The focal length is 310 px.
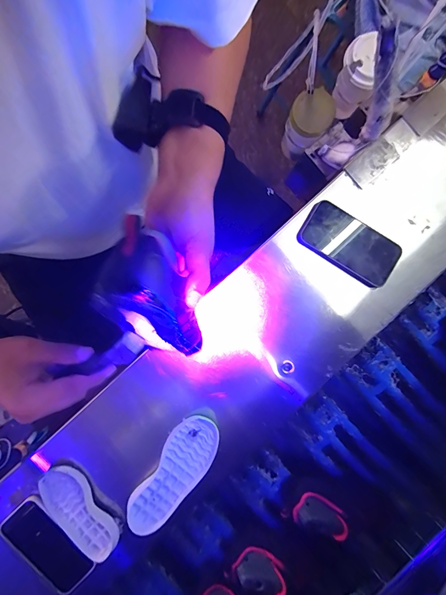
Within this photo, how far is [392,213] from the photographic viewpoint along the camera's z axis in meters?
0.516

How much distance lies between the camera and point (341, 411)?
0.558 meters

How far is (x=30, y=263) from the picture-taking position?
489 millimetres

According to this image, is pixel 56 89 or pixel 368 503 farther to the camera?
pixel 368 503

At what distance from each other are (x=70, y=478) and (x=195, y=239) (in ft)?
1.477

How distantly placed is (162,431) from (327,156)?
0.839 metres

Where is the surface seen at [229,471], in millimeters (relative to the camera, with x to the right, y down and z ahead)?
(12, 319, 561)

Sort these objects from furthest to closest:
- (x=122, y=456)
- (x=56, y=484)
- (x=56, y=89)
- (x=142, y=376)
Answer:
(x=142, y=376) > (x=122, y=456) > (x=56, y=484) > (x=56, y=89)

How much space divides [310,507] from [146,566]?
1.063ft

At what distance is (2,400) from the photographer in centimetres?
30.0

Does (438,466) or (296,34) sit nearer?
(438,466)

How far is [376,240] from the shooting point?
505mm

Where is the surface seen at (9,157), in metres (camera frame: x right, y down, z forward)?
(-0.178, -0.117, 0.255)

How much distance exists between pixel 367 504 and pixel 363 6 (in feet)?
3.281

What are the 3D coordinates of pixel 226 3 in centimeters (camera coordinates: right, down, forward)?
(0.3, -24.7, 25.6)

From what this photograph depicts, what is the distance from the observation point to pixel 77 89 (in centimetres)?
25.3

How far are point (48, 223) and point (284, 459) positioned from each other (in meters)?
0.536

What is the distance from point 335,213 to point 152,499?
0.552 meters

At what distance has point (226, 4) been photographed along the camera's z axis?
0.257m

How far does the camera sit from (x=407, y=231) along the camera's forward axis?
52.2 cm

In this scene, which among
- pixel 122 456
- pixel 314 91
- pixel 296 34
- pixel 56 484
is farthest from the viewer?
pixel 296 34

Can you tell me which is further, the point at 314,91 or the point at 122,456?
the point at 122,456

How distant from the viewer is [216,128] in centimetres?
31.0
